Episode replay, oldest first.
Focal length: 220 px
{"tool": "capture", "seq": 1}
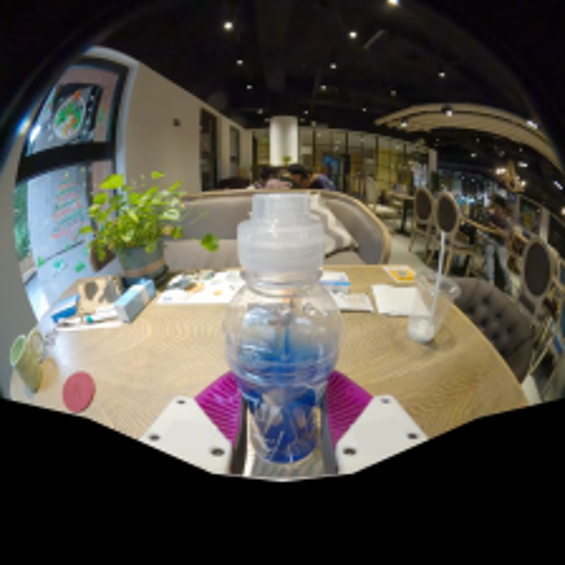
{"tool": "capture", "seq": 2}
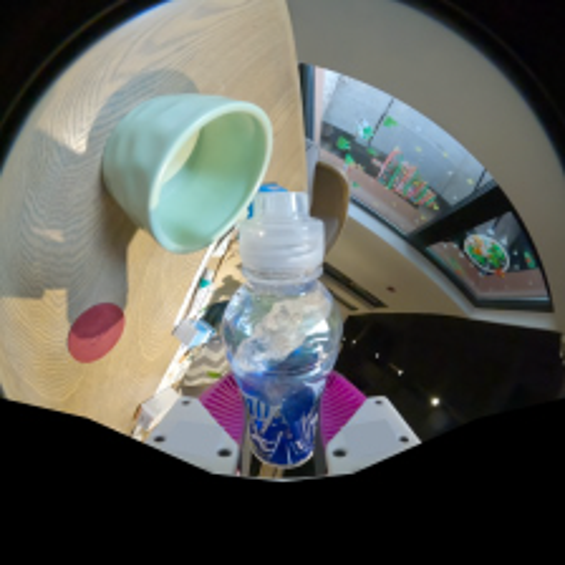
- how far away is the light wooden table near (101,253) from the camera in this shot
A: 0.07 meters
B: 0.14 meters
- B
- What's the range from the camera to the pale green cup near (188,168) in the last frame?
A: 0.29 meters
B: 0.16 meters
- B
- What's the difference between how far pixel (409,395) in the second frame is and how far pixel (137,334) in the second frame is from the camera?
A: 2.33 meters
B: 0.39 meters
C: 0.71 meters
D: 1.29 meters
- A
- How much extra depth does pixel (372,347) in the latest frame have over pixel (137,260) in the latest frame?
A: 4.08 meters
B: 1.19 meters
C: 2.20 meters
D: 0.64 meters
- A
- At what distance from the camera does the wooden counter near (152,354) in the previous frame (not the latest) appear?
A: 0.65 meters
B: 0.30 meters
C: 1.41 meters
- B
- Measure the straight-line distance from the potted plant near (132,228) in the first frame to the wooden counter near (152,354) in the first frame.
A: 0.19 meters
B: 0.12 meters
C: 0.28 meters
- C
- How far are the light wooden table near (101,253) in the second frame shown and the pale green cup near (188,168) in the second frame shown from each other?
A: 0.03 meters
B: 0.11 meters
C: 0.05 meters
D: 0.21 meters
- B
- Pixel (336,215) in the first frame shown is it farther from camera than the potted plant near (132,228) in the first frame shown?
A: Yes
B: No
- A
